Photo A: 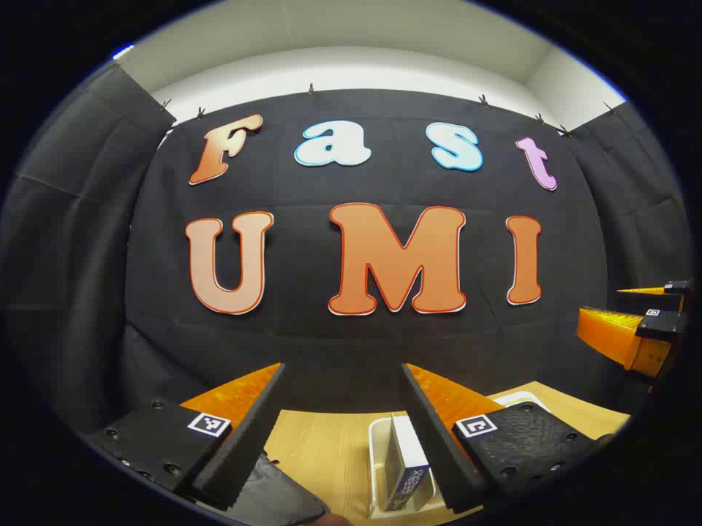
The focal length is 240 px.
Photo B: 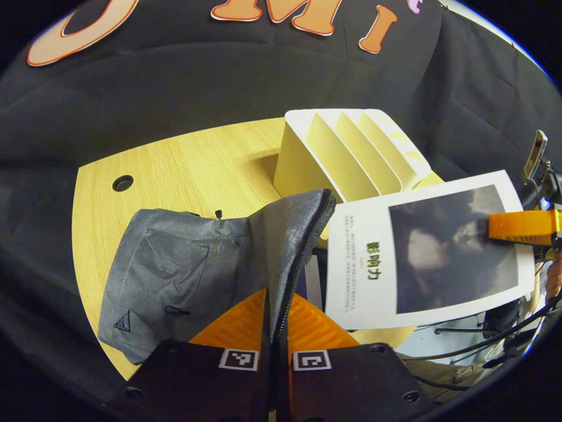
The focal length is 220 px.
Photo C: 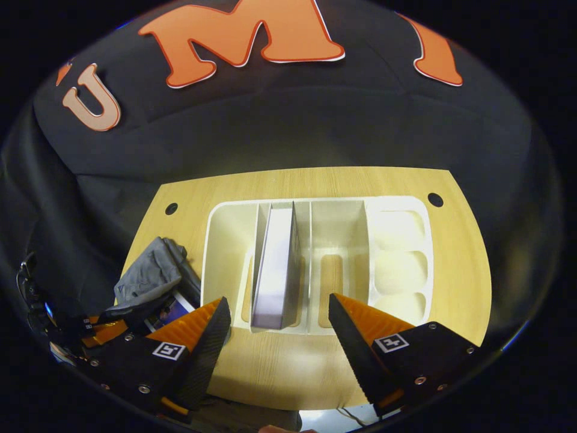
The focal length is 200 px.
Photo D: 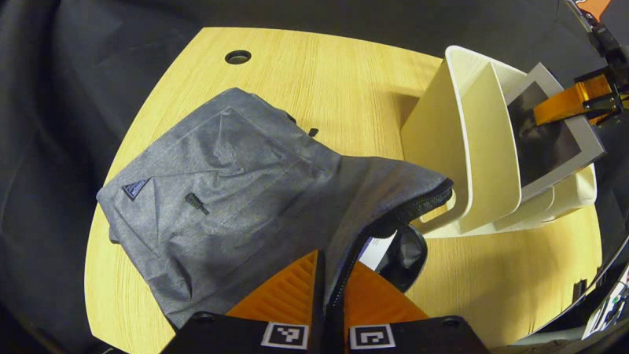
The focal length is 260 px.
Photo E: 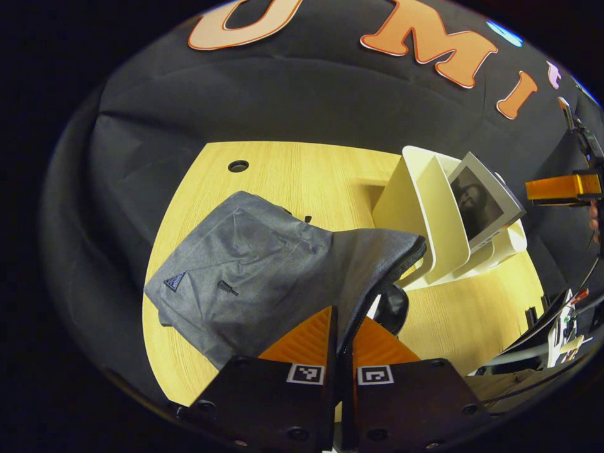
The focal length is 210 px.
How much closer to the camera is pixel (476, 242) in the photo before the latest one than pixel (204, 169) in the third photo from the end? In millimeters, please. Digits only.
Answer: 226
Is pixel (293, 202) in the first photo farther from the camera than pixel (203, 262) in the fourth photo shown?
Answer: Yes
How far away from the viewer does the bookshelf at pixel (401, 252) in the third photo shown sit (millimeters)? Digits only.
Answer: 239
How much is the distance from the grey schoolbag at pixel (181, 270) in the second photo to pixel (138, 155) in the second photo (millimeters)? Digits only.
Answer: 399
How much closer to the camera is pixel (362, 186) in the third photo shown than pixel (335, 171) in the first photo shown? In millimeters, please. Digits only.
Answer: 118
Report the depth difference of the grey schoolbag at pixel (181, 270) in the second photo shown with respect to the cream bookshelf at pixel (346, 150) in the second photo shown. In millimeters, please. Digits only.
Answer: -65
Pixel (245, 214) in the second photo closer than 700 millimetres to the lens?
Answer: Yes
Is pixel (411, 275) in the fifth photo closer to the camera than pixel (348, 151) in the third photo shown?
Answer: Yes
